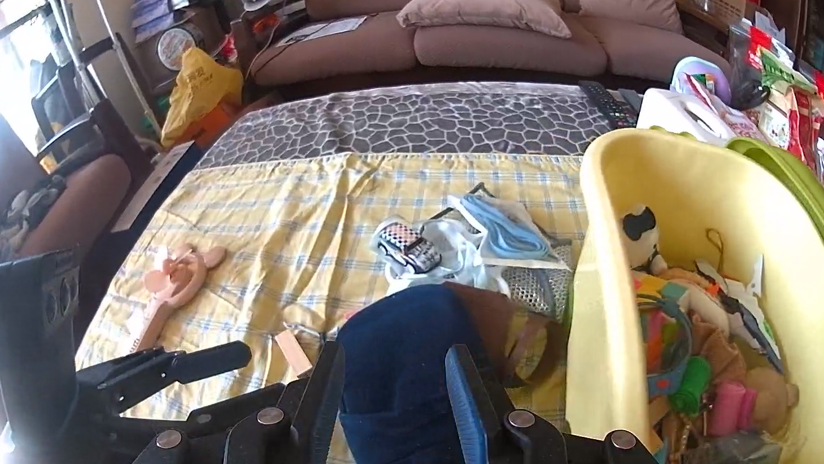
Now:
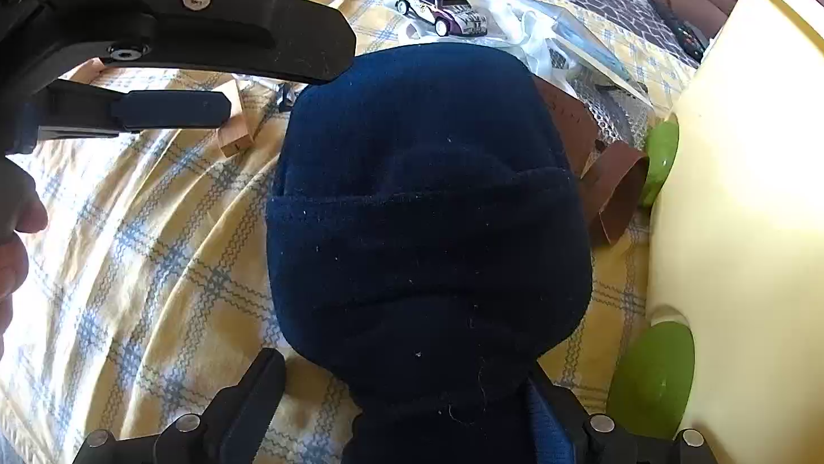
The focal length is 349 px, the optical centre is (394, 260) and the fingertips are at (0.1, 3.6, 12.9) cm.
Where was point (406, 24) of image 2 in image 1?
[388, 265]
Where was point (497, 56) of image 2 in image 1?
[445, 302]
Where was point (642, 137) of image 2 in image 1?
[563, 295]
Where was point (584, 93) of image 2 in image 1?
[514, 277]
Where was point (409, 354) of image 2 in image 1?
out of view
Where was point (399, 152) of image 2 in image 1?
[398, 380]
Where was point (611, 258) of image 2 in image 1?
[544, 391]
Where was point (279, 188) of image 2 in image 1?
[344, 409]
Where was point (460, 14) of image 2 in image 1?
[419, 257]
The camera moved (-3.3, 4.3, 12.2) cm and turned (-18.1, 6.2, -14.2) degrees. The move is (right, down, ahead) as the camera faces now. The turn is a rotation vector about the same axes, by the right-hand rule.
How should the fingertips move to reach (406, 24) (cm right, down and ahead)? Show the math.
In image 1: (388, 265)
Lens distortion: too large to triangulate
Depth ~ 17.3 cm
Right of the camera ~ 0.7 cm
Down from the camera ~ -14.1 cm
From the fingertips = (right, down, depth) - fingertips = (0.7, -14.1, 17.3) - (0.1, 3.6, 12.9) = (0.6, -17.7, 4.4) cm
Between the fingers? no
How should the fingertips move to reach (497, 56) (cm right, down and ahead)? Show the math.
In image 1: (445, 302)
Lens distortion: too large to triangulate
Depth ~ 12.7 cm
Right of the camera ~ 4.5 cm
Down from the camera ~ -8.8 cm
From the fingertips = (right, down, depth) - fingertips = (4.5, -8.8, 12.7) - (0.1, 3.6, 12.9) = (4.4, -12.4, -0.2) cm
Between the fingers? no
